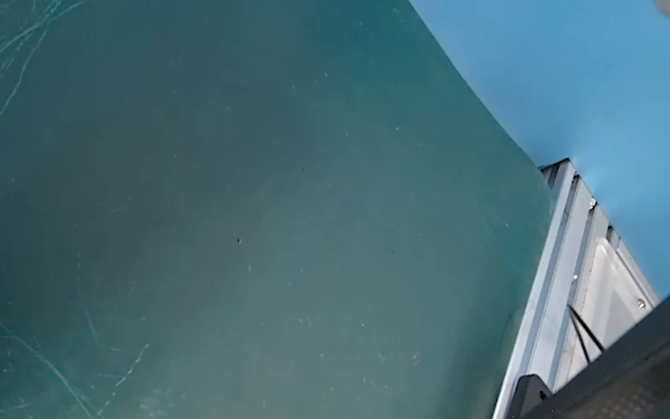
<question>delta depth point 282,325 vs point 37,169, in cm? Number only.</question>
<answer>4.6</answer>
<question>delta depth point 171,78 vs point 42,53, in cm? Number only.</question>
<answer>3.5</answer>
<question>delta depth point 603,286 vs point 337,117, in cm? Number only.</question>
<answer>14.3</answer>
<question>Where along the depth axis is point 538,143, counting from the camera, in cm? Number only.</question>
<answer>46.4</answer>
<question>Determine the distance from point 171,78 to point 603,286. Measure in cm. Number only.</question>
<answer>37.3</answer>
